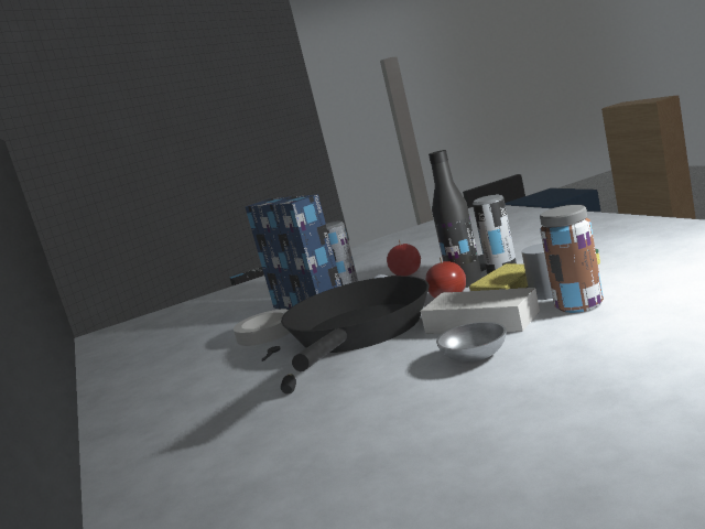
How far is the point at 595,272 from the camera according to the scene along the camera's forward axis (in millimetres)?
939

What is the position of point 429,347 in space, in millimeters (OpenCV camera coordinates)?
(105, 114, 960)

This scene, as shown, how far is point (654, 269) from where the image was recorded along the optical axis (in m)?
1.042

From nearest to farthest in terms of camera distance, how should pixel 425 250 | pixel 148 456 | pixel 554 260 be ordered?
pixel 148 456 → pixel 554 260 → pixel 425 250

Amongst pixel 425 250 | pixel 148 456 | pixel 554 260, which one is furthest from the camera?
pixel 425 250

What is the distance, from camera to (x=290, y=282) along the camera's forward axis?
1.281 metres

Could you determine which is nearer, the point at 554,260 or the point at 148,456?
the point at 148,456

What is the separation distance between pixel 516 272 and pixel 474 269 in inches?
3.85

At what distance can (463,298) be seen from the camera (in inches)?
39.94

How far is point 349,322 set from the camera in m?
1.143

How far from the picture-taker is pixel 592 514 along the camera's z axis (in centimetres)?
53.9

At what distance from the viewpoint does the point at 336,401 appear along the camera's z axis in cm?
86.1

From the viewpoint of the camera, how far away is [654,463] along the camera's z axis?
58.2 cm

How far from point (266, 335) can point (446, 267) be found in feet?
1.041

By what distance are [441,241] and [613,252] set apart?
287mm

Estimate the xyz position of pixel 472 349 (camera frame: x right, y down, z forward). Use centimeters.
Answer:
(14.4, 10.3, 84.6)

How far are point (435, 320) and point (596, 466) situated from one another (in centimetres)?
42.1

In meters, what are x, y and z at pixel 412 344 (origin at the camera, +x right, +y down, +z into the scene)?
(0.085, 0.113, 0.987)

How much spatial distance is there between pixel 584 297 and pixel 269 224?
580 millimetres

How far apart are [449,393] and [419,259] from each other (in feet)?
1.819

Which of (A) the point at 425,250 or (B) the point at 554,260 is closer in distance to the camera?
(B) the point at 554,260

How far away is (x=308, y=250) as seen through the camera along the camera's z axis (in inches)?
47.73
